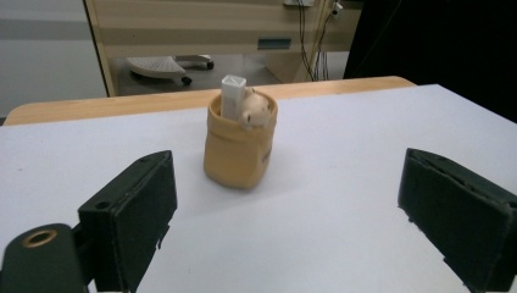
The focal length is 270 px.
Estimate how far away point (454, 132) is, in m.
0.44
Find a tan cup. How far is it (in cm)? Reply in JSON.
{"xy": [238, 147], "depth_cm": 24.9}
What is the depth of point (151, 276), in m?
0.20
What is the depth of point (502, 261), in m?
0.06
